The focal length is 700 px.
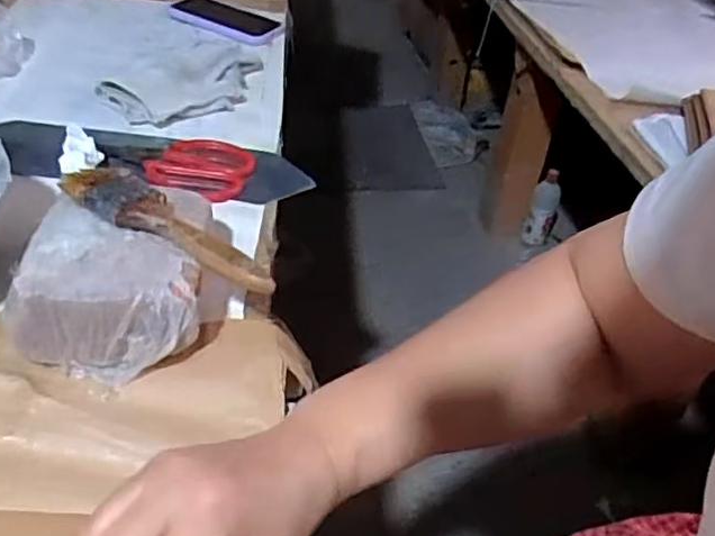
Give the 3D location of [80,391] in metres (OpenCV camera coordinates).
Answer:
(-0.175, 0.078, 0.431)

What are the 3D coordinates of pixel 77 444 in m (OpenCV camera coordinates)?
(-0.165, 0.104, 0.402)

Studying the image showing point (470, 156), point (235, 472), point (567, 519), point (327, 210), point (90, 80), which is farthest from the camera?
point (470, 156)

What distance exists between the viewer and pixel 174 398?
433 mm

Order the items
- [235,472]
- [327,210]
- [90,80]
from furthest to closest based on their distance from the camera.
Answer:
[327,210], [90,80], [235,472]

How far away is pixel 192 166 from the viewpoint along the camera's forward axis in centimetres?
65.4

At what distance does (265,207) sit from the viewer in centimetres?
62.4

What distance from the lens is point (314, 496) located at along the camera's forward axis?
1.067 ft

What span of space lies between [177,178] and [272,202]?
0.097m

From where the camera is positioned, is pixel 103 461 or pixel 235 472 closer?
pixel 235 472

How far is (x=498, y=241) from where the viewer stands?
1904 millimetres

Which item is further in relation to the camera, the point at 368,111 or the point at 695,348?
the point at 368,111

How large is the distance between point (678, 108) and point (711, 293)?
956mm

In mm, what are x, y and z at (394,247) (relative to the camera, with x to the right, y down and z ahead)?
(100, -56, 1938)

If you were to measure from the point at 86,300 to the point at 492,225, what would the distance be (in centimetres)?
153.4

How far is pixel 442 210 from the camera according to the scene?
201.0 cm

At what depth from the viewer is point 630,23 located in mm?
1598

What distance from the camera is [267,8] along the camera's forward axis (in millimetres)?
1045

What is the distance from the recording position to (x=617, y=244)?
369 mm

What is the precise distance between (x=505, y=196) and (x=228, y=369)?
56.59 inches

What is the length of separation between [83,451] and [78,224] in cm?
15.9

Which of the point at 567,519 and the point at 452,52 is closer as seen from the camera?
the point at 567,519

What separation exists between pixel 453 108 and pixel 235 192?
1671 millimetres
